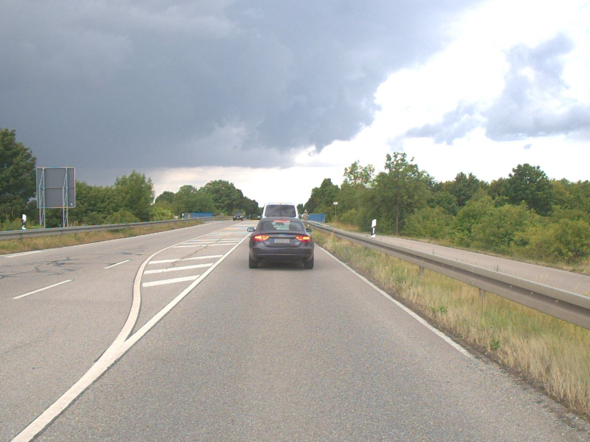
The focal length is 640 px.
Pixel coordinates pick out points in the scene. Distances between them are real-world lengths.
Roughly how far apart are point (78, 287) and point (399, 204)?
37430 millimetres

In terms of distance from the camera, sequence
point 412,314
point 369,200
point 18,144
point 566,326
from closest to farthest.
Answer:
point 566,326, point 412,314, point 18,144, point 369,200

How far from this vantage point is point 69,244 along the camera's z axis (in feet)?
89.8

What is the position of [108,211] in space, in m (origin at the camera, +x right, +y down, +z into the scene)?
(-16.74, -0.84, 56.83)

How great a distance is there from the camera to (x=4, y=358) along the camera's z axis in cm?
657

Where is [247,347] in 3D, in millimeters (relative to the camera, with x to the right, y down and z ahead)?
(-544, 1379, 7281)

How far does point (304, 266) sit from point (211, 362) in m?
11.6

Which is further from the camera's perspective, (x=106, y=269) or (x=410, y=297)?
(x=106, y=269)

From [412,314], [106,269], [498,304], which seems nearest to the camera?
[498,304]

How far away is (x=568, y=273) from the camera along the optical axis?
58.0 ft

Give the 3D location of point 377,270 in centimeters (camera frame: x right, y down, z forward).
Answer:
(198, 114, 1522)

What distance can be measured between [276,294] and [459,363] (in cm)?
571

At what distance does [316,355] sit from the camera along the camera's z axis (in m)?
6.90

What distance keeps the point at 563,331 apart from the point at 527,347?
92 cm

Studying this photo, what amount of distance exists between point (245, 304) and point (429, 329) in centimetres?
343

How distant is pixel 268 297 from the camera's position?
11.5m

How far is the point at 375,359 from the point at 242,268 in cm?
1082

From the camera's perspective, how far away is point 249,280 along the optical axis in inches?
573

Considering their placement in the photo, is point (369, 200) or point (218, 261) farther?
point (369, 200)

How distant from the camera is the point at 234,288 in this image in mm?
12977

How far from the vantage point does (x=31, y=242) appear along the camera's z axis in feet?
79.6

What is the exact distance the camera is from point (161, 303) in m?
10.6
